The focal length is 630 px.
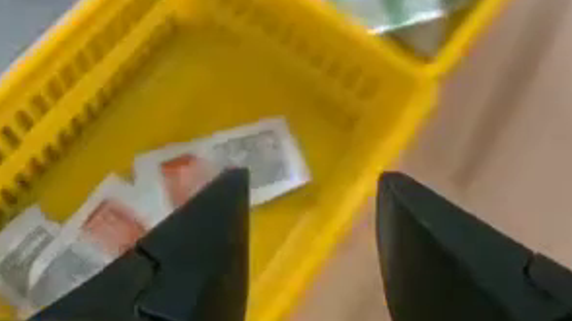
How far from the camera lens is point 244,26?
0.797 feet

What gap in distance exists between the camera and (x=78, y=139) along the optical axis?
0.239 meters

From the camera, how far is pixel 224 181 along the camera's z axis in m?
0.102

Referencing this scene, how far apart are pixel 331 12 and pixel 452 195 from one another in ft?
0.306

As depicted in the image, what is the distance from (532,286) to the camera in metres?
0.069

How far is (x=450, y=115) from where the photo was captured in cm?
27.0

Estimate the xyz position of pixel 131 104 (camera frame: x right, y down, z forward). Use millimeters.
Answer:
(-62, -23, 249)

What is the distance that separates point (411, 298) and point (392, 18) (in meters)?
0.159

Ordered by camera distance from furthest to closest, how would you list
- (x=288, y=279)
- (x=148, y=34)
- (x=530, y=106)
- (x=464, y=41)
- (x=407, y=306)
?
(x=530, y=106)
(x=148, y=34)
(x=464, y=41)
(x=288, y=279)
(x=407, y=306)

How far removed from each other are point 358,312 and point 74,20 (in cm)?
14.3

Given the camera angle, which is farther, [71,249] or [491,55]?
[491,55]

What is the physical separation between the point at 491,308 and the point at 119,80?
0.652 ft

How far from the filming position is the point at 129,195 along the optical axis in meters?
0.237

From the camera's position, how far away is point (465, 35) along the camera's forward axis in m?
0.217

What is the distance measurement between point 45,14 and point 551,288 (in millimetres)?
1285

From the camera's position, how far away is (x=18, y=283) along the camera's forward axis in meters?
0.217

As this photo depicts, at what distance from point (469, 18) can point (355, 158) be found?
0.217 feet

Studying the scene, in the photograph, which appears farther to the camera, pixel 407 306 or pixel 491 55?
pixel 491 55

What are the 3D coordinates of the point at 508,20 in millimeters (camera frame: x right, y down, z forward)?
(103, -65, 291)

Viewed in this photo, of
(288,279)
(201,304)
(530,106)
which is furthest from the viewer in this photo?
(530,106)

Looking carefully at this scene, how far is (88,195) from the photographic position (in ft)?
0.778

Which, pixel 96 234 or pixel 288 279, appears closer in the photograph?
pixel 288 279

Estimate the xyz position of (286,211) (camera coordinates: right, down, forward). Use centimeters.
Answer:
(0.0, 1.9, 24.4)
